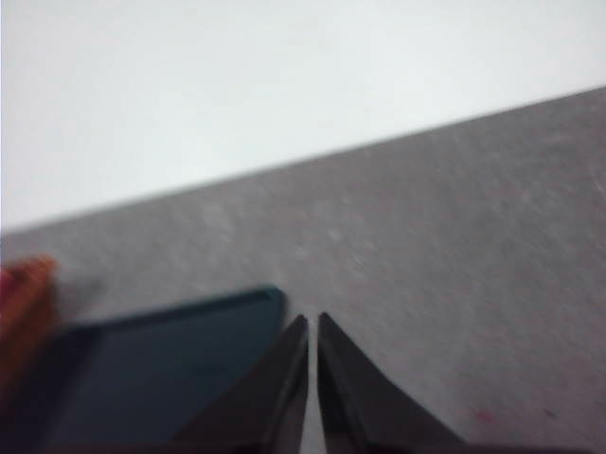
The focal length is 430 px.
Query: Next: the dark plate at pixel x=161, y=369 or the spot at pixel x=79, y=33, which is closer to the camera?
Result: the dark plate at pixel x=161, y=369
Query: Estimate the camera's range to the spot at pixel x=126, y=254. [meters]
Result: That's 0.595 m.
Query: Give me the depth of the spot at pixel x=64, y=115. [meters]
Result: Around 0.721 m.
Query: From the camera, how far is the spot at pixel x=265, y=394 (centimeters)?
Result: Roughly 8.0 cm.
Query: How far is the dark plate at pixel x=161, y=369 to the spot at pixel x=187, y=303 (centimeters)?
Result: Just about 8.4 cm.
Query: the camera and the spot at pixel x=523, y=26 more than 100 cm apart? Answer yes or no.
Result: no
